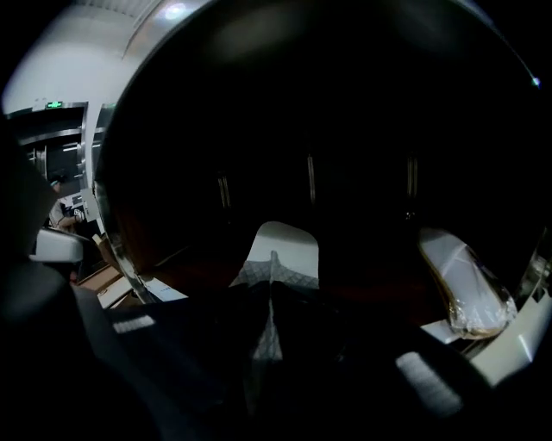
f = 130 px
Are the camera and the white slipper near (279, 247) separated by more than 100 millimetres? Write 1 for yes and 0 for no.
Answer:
1
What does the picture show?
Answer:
A wide-angle view from a gripper facing a dark, shadowy space, with a pale rounded object in the middle and a white slipper-like object in clear wrapping on the right.
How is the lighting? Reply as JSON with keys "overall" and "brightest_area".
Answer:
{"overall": "very dark", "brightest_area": "upper left"}
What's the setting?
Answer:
Indoors, in a room with white walls
